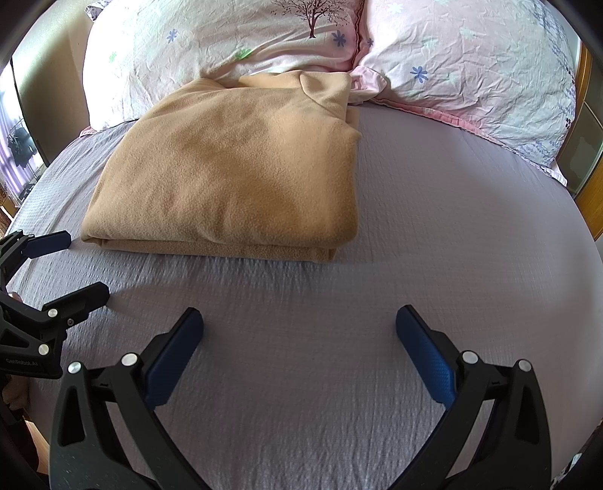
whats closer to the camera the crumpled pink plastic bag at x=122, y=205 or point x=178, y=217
I don't see any crumpled pink plastic bag in this image.
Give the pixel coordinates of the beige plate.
I can't spot any beige plate.
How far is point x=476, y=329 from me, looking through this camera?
roughly 10.8 centimeters
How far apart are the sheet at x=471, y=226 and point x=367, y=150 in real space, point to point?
roughly 12.2 centimeters
